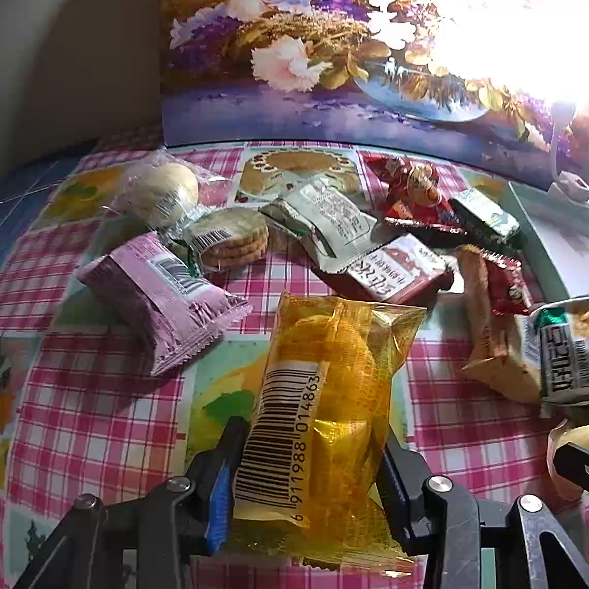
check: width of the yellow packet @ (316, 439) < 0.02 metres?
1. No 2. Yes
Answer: 1. No
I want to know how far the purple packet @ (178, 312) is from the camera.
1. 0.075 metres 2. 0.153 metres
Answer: 2. 0.153 metres
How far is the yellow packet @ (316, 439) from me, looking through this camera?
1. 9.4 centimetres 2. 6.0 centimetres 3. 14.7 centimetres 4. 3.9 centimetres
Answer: 1. 9.4 centimetres
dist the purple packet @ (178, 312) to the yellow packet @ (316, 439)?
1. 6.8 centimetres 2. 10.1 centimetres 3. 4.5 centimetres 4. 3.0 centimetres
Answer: 2. 10.1 centimetres
